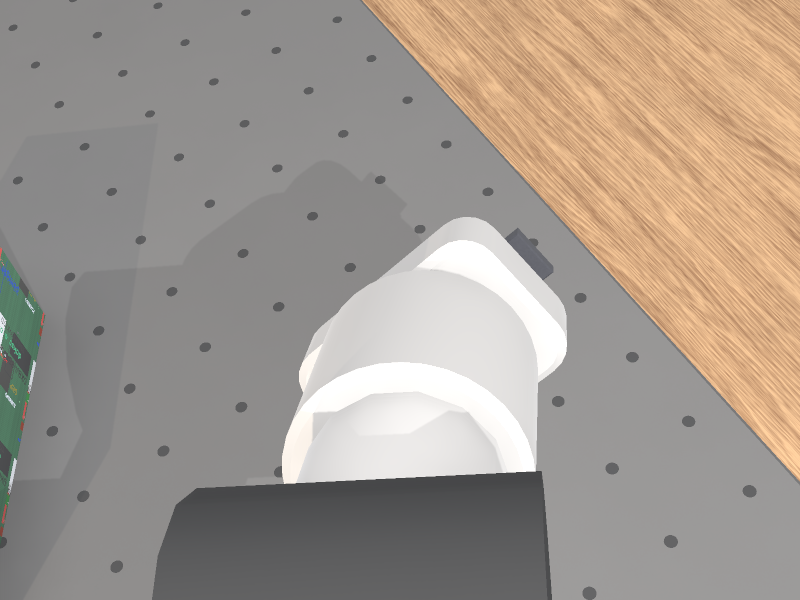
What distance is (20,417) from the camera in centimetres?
58.5

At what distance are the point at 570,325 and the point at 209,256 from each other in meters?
0.188

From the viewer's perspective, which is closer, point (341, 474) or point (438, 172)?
point (341, 474)

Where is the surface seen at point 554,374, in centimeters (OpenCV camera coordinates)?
(7.1, 3.4, 56.5)

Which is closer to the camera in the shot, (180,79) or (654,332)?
(654,332)

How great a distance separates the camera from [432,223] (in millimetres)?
626

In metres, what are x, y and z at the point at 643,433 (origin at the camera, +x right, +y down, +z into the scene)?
(0.107, 0.058, 0.542)

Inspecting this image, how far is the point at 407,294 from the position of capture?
0.375m

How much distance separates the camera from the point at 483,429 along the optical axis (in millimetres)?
333

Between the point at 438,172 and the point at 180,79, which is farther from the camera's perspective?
the point at 180,79

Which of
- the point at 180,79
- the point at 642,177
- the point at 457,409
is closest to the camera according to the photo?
the point at 457,409

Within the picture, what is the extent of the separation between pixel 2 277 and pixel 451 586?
1.281 feet

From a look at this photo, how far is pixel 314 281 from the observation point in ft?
2.017

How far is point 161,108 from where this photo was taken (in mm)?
700

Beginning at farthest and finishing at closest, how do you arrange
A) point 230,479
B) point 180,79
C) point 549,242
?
point 180,79 > point 549,242 > point 230,479

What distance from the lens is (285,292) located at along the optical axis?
613 mm

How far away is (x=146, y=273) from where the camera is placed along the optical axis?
63.2 centimetres

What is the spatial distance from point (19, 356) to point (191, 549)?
358 mm

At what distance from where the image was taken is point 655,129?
147.4 cm

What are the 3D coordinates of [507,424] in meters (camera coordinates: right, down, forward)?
(0.029, 0.034, 0.334)

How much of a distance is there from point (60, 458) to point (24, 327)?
0.069m

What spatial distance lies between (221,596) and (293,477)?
0.095 m

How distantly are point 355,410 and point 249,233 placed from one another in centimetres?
32.2
